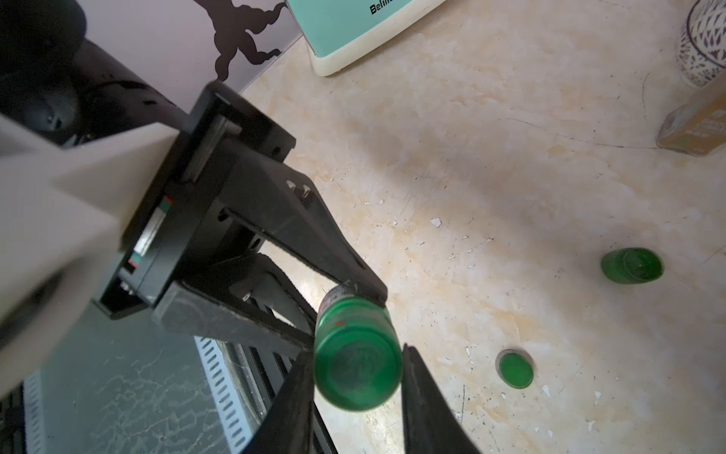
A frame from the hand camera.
Q1. If someone said the green jar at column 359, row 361 is nearer the camera than the green lid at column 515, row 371, would they be wrong or right?
A1. right

Q2. Which direction should the green lid be nudged, left or right, to bring it sideways toward the green jar in the picture?
A2. left

Q3. If a robot correctly reported which side of the green jar the green lid is on, what did it report, left or right?
A3. right

